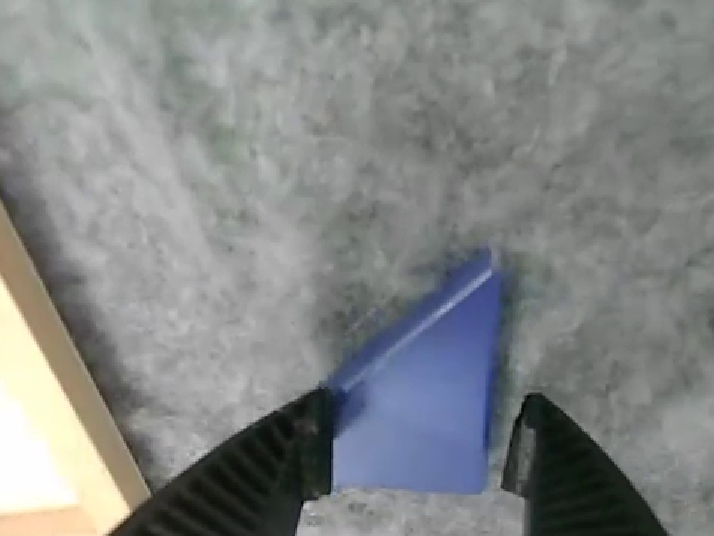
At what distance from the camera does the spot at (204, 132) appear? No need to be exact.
101 millimeters

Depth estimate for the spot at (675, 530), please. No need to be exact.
139 millimeters

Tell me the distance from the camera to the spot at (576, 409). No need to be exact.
125 millimeters

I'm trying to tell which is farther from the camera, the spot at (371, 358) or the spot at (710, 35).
The spot at (371, 358)

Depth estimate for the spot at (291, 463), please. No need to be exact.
105 millimeters

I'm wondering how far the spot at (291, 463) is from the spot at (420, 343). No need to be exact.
28 millimeters

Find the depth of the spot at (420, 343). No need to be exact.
112 millimeters

